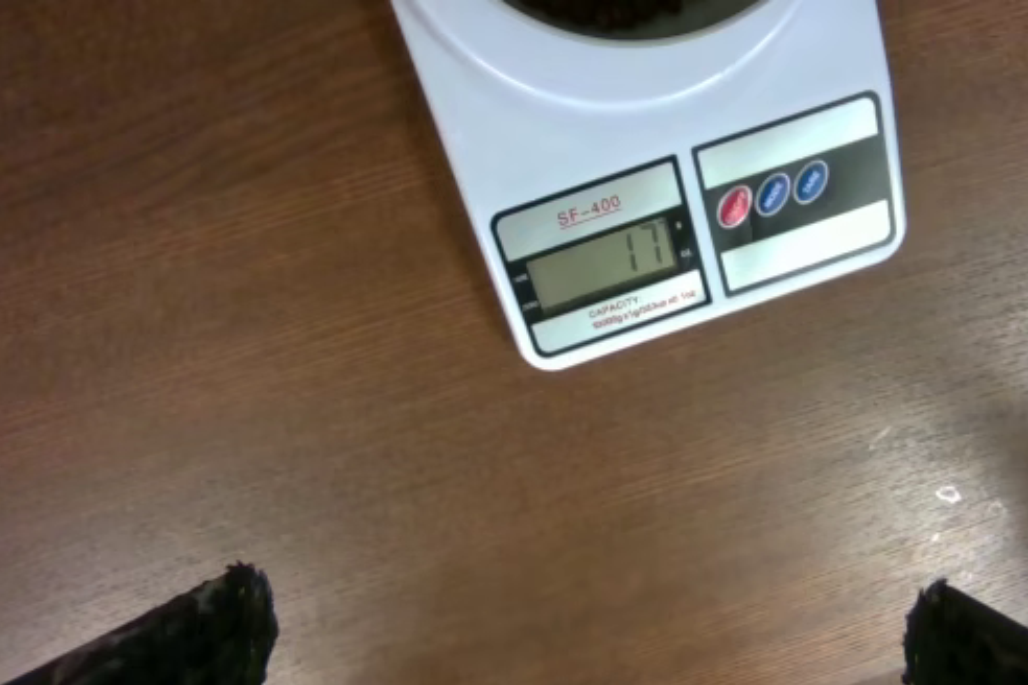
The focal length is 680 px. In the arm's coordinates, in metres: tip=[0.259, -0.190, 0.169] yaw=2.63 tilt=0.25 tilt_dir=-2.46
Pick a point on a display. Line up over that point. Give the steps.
Display: at (623, 257)
Where the gripper would land: (557, 370)
Offset right in the image ≈ 0.024 m
Offset up in the image ≈ 0.042 m
Image right, in the arm's axes = (cos(yaw), sin(yaw)) = (cos(2.63), sin(2.63)) = (-0.872, 0.490)
Image up, in the arm's axes = (-sin(yaw), cos(yaw)) = (-0.490, -0.872)
Move = offset right × image right + offset up × image up = 0.024 × (-0.872, 0.490) + 0.042 × (-0.490, -0.872) = (-0.042, -0.025) m
New position = tip + move = (0.259, -0.190) + (-0.042, -0.025) = (0.217, -0.215) m
Distance to move = √((-0.042)² + (-0.025)²) = 0.049 m
Already lined up (within 0.02 m)? 0.049 ≥ 0.02, so no
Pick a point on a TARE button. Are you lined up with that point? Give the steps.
TARE button: at (772, 199)
Where the gripper would land: (557, 370)
Offset right in the image ≈ 0.076 m
Offset up in the image ≈ 0.063 m
Image right, in the arm's axes = (cos(yaw), sin(yaw)) = (cos(2.63), sin(2.63)) = (-0.872, 0.490)
Image up, in the arm's axes = (-sin(yaw), cos(yaw)) = (-0.490, -0.872)
Move = offset right × image right + offset up × image up = 0.076 × (-0.872, 0.490) + 0.063 × (-0.490, -0.872) = (-0.097, -0.018) m
New position = tip + move = (0.259, -0.190) + (-0.097, -0.018) = (0.162, -0.208) m
Distance to move = √((-0.097)² + (-0.018)²) = 0.099 m
Lined up (within 0.02 m)? 0.099 ≥ 0.02, so no
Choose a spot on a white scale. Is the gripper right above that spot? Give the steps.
White scale: at (673, 163)
Where the gripper would land: (557, 370)
Offset right in the image ≈ 0.040 m
Offset up in the image ≈ 0.074 m
Image right, in the arm's axes = (cos(yaw), sin(yaw)) = (cos(2.63), sin(2.63)) = (-0.872, 0.490)
Image up, in the arm's axes = (-sin(yaw), cos(yaw)) = (-0.490, -0.872)
Move = offset right × image right + offset up × image up = 0.040 × (-0.872, 0.490) + 0.074 × (-0.490, -0.872) = (-0.071, -0.045) m
New position = tip + move = (0.259, -0.190) + (-0.071, -0.045) = (0.188, -0.235) m
Distance to move = √((-0.071)² + (-0.045)²) = 0.084 m
Lined up (within 0.02 m)? 0.084 ≥ 0.02, so no
